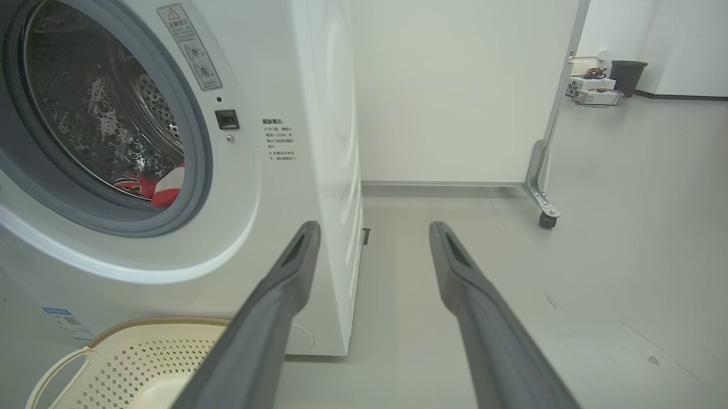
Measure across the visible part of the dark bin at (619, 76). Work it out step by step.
Actual span: about 26.9 cm
Opposite edges: (609, 75), (638, 80)
Span in pixels = sqrt((638 - 609)^2 + (80 - 75)^2) = 29 px
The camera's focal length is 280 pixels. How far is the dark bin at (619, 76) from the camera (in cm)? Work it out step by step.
Depth = focal length * actual span / span in pixels = 280 * 26.9 / 29 = 259.7 cm
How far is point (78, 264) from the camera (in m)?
0.420
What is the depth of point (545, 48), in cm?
74.2
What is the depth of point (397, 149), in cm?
93.7
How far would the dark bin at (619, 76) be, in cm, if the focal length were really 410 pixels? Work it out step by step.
Depth = focal length * actual span / span in pixels = 410 * 26.9 / 29 = 380.3 cm
